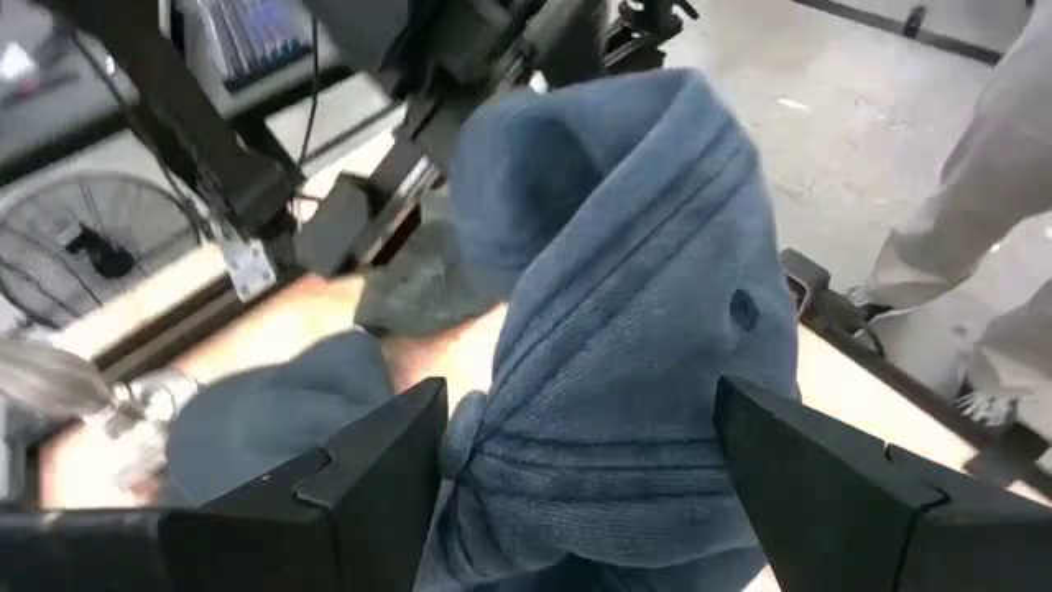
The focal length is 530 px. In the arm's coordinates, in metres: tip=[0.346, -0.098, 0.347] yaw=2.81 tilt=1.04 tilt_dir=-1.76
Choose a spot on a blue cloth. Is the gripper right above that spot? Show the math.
Blue cloth: at (609, 194)
Where the gripper would land: (579, 394)
Offset right in the picture ≈ 0.012 m
Offset up in the picture ≈ 0.026 m
Picture right, in the arm's axes = (cos(yaw), sin(yaw)) = (cos(2.81), sin(2.81)) = (-0.946, 0.326)
Picture up, in the arm's axes = (-sin(yaw), cos(yaw)) = (-0.326, -0.946)
Move = offset right · picture right + offset up · picture up = 0.012 · (-0.946, 0.326) + 0.026 · (-0.326, -0.946) = (-0.020, -0.021) m
Goal = tip + move = (0.346, -0.098) + (-0.020, -0.021) = (0.326, -0.119) m
Distance to move = √((-0.020)² + (-0.021)²) = 0.029 m
Lined up (within 0.02 m)? 0.029 ≥ 0.02, so no
